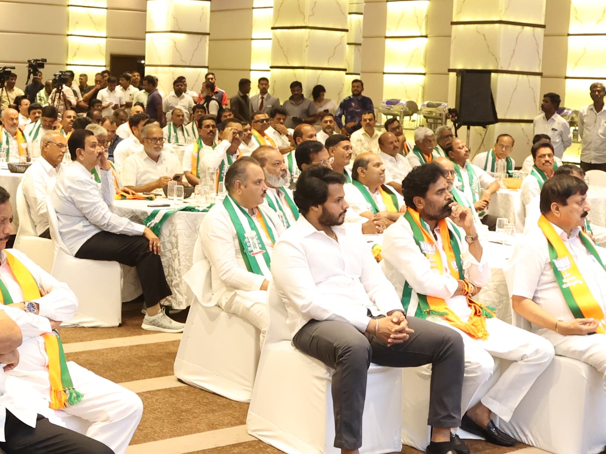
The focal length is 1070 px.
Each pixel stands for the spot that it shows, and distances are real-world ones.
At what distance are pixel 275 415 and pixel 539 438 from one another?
117 cm

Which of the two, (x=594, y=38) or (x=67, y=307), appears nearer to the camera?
(x=67, y=307)

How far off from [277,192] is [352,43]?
18.0m

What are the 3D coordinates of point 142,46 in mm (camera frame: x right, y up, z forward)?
(-3421, 3854, 22527)

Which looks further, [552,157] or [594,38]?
[594,38]

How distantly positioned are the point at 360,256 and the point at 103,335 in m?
2.44

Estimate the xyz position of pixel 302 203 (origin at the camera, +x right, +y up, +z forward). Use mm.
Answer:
(-10, 98, 4381)

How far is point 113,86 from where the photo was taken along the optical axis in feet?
52.3

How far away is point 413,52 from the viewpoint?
1761cm

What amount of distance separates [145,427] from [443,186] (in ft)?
5.46

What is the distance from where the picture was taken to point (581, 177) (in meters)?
4.69

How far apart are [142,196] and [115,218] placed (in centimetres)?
103

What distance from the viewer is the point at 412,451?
15.4 ft

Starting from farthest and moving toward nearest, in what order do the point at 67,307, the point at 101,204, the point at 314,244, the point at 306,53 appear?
1. the point at 306,53
2. the point at 101,204
3. the point at 314,244
4. the point at 67,307

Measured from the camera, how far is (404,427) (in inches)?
188

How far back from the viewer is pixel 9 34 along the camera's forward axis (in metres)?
20.0

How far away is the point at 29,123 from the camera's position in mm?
11605

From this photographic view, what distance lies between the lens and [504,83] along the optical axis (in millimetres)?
13196

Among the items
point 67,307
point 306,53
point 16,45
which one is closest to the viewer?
point 67,307

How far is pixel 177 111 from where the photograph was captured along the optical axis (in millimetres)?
9870

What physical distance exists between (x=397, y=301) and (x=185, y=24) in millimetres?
13089

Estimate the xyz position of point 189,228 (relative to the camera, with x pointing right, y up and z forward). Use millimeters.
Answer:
(-717, -7, 6689)

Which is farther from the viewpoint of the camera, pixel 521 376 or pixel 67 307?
pixel 521 376
